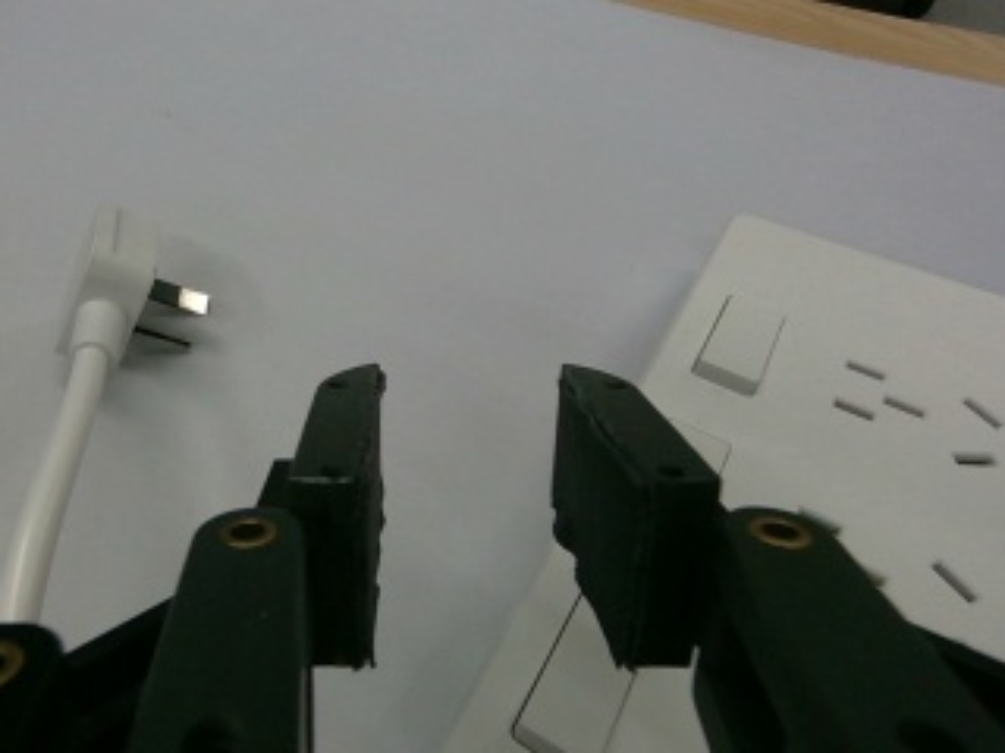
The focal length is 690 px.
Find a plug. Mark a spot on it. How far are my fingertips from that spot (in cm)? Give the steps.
Where the fingertips would meet: at (464, 415), depth ~ 11.2 cm
Plug: at (114, 290), depth ~ 16.6 cm
Ahead = object depth - fingertip depth = 16.6 - 11.2 = 5.4 cm
Right of the fingertips ~ -8.1 cm
Down from the fingertips ~ -2.7 cm
Straight-line distance = sqrt(ahead**2 + right**2 + down**2) = sqrt(5.4**2 + (-8.1)**2 + (-2.7)**2) = 10.1 cm
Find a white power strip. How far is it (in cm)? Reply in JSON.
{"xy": [868, 384], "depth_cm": 15.0}
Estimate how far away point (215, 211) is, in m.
0.232
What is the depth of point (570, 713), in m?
0.110
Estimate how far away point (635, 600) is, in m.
0.074
